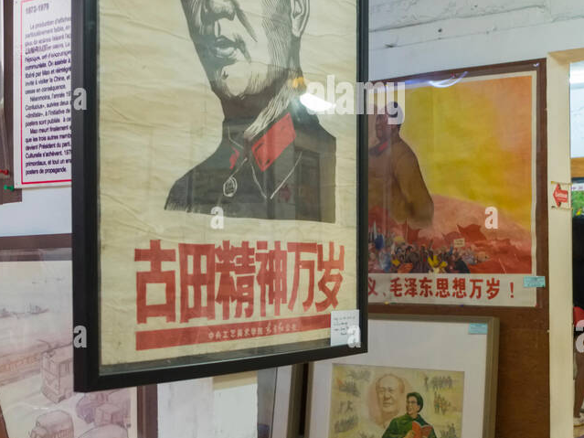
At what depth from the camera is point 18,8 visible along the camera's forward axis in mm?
1782

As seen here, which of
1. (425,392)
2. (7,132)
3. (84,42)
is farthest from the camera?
(425,392)

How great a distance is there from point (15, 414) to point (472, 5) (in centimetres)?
413

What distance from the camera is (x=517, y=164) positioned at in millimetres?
4998

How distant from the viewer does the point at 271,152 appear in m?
1.87

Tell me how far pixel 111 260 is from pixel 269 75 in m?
0.53

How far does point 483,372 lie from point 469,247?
69cm

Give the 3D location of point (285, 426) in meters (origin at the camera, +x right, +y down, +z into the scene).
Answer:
(-0.03, 1.18, 5.43)

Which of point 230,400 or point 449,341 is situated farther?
point 449,341

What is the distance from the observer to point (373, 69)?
5.82 meters

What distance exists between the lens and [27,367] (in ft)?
5.90

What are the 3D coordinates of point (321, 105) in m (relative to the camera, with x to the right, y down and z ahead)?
(0.06, -0.24, 1.99)

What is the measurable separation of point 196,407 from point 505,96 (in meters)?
3.71

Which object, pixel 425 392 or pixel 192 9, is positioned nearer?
pixel 192 9

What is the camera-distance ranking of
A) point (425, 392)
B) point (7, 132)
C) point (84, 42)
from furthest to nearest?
point (425, 392)
point (7, 132)
point (84, 42)

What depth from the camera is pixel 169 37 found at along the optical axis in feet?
5.39

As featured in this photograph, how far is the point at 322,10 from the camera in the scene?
201 centimetres

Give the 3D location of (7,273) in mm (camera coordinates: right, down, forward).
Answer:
(-537, 102, 1819)

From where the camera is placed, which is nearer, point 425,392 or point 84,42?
point 84,42

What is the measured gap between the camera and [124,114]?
156cm

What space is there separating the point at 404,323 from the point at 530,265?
0.79 metres

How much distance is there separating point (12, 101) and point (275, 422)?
3982 mm

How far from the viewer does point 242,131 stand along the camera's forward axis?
1793mm
